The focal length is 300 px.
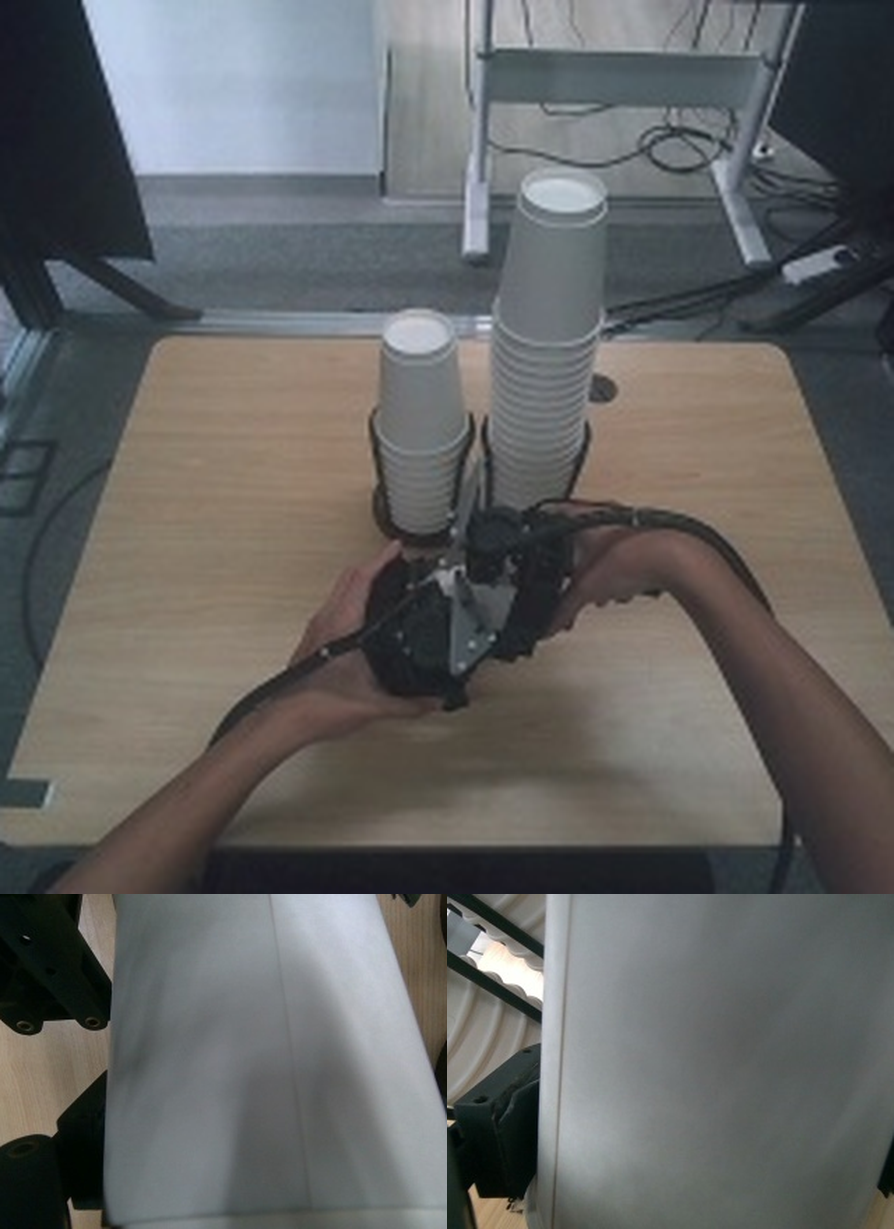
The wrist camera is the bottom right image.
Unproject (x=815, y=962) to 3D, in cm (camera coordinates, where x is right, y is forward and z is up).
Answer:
(2.1, 4.5, 1.5)

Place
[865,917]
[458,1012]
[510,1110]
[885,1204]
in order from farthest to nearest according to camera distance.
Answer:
[458,1012] > [885,1204] > [510,1110] > [865,917]

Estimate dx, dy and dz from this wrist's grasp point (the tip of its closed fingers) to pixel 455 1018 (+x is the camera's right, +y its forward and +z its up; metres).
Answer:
(-0.113, 0.031, 0.028)

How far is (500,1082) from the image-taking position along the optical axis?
0.074 metres

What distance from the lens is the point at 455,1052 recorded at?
5.79 inches

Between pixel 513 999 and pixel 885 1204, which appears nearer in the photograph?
pixel 885 1204

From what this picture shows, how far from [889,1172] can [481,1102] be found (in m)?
0.096

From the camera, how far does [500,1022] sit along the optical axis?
0.162 meters

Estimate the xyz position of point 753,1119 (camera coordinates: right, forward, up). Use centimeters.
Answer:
(1.4, 5.3, -1.0)

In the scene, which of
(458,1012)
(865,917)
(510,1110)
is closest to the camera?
(865,917)

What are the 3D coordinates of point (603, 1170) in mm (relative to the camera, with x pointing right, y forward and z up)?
(-13, 59, -21)

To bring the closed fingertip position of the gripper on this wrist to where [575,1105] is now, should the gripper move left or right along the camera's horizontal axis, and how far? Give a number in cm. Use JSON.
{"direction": "left", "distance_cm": 2.8}

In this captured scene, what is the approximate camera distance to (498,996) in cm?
15.6

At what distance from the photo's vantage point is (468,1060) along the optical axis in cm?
15.2

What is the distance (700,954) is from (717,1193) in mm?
43

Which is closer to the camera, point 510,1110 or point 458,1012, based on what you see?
point 510,1110

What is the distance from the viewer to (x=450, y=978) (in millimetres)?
144

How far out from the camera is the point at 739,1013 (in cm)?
4.7

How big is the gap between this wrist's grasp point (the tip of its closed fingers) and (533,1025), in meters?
0.115

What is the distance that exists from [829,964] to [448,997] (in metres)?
0.162

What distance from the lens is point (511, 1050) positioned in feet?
0.548

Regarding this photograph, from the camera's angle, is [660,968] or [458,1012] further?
[458,1012]

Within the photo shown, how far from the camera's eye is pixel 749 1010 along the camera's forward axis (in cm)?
4.6

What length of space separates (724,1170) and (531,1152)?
49 millimetres

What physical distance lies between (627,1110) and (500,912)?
147mm

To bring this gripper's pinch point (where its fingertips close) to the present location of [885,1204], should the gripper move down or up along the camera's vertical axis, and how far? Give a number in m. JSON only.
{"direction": "down", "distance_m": 0.046}
